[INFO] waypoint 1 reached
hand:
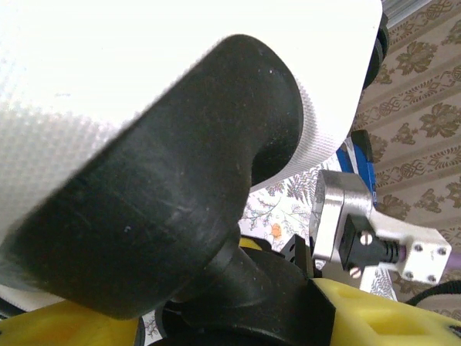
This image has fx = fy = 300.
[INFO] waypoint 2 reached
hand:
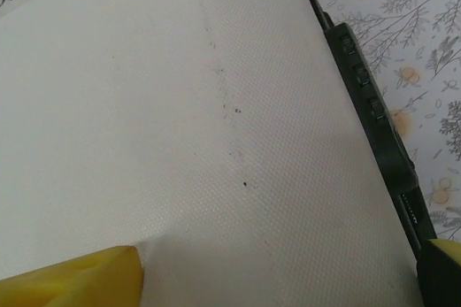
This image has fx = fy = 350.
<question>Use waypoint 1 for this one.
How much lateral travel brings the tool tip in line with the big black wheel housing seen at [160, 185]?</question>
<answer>Left: 0.4 inches.</answer>
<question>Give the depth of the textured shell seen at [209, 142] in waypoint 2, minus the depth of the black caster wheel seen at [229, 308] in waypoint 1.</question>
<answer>1.1 inches.</answer>
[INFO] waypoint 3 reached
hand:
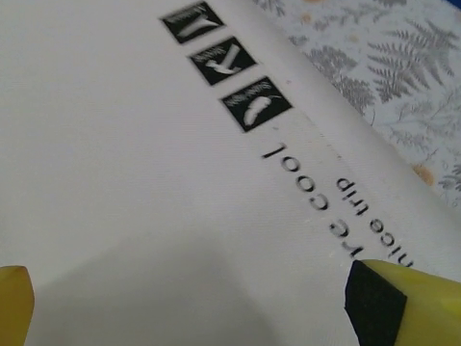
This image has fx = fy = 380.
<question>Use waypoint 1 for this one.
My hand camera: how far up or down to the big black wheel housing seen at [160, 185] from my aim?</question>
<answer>Up: 2.0 inches.</answer>
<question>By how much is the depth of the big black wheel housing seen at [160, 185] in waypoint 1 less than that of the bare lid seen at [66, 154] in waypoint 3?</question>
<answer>4.4 inches.</answer>
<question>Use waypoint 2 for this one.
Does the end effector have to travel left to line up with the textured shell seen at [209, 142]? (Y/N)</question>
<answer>Y.</answer>
